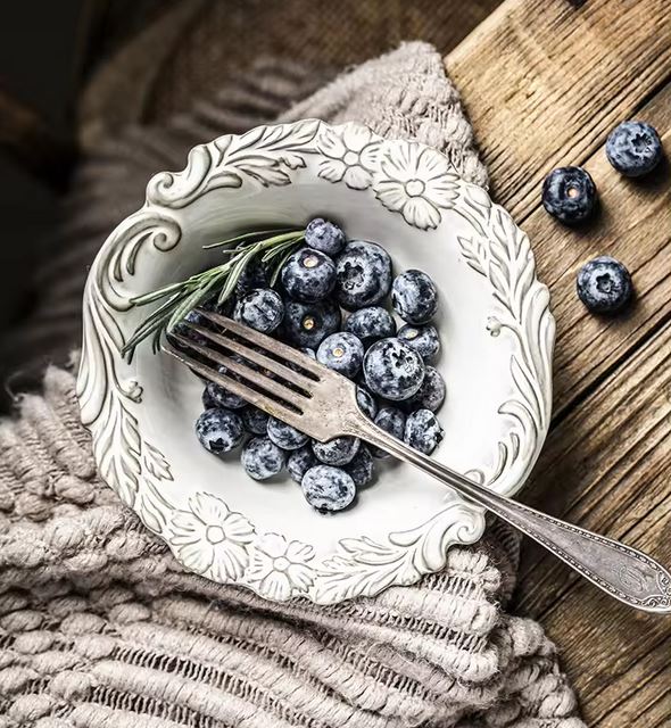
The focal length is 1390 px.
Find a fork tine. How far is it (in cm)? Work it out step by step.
Location: (238, 388)
Opposite edges: (162, 346), (301, 423)
Apparent size = sqrt((301 - 162)**2 + (423 - 346)**2) = 159 px
True size ~ 4.3 cm
Distance = focal length * true size / apparent size = 1390 * 4.3 / 159 = 37.6 cm
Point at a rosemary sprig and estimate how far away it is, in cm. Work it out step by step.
Location: (213, 281)
Opposite edges: (122, 349), (295, 229)
Apparent size = sqrt((295 - 122)**2 + (349 - 229)**2) = 211 px
True size ~ 5.7 cm
Distance = focal length * true size / apparent size = 1390 * 5.7 / 211 = 37.5 cm
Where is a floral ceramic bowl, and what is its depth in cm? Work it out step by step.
Location: (170, 393)
Opposite edges: (187, 567), (446, 160)
Apparent size = sqrt((446 - 187)**2 + (567 - 160)**2) = 482 px
True size ~ 13.0 cm
Distance = focal length * true size / apparent size = 1390 * 13.0 / 482 = 37.5 cm
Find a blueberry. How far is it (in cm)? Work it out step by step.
Location: (362, 274)
Opposite edges: (353, 309), (371, 242)
Apparent size = sqrt((371 - 353)**2 + (309 - 242)**2) = 69 px
True size ~ 1.9 cm
Distance = focal length * true size / apparent size = 1390 * 1.9 / 69 = 38.3 cm
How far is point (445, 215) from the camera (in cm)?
37.2
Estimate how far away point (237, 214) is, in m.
0.381
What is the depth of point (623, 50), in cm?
39.4
